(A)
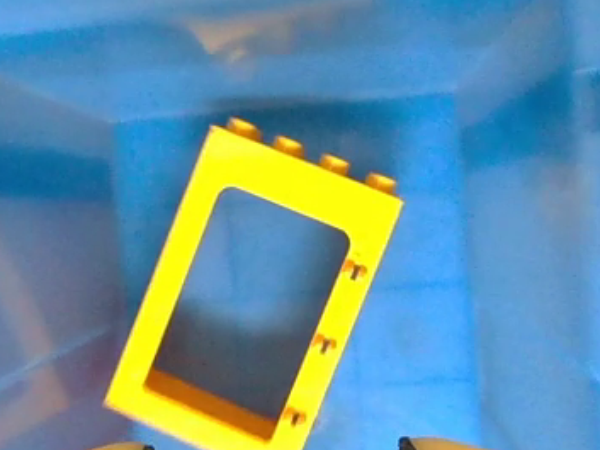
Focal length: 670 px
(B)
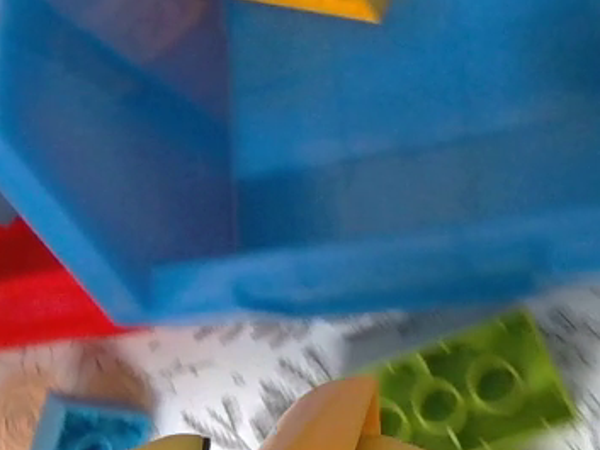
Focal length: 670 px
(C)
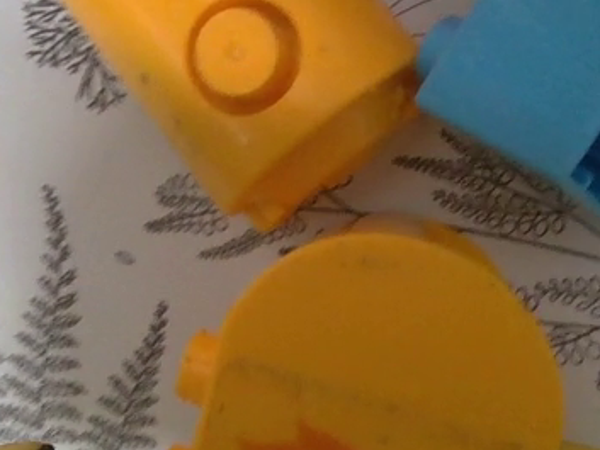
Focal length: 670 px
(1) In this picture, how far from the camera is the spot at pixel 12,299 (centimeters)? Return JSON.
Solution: {"value_cm": 11.4}
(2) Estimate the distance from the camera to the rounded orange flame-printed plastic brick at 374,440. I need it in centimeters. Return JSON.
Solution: {"value_cm": 7.3}
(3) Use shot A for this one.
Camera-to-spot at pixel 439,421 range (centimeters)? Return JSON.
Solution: {"value_cm": 23.7}
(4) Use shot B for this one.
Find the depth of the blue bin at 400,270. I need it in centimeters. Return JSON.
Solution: {"value_cm": 15.7}
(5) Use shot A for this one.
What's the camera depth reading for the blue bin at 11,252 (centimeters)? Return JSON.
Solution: {"value_cm": 16.5}
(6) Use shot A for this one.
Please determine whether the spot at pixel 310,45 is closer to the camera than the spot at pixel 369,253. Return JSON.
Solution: {"value": true}
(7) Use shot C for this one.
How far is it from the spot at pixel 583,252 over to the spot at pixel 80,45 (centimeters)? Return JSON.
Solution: {"value_cm": 8.5}
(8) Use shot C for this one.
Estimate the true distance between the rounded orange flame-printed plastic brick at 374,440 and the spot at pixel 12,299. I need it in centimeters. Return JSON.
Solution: {"value_cm": 7.3}
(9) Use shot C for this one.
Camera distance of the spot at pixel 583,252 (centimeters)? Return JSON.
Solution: {"value_cm": 9.7}
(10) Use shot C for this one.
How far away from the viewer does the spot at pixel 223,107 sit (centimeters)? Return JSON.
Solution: {"value_cm": 7.4}
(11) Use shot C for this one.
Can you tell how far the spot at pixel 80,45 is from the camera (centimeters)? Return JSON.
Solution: {"value_cm": 10.8}
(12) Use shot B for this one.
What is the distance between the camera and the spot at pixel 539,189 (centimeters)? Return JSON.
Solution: {"value_cm": 20.1}
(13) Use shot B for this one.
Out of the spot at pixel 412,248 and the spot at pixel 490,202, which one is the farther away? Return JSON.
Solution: {"value": "spot at pixel 490,202"}
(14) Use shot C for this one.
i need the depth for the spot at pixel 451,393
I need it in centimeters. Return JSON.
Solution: {"value_cm": 7.1}
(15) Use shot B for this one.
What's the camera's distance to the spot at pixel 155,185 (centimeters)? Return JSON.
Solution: {"value_cm": 19.1}
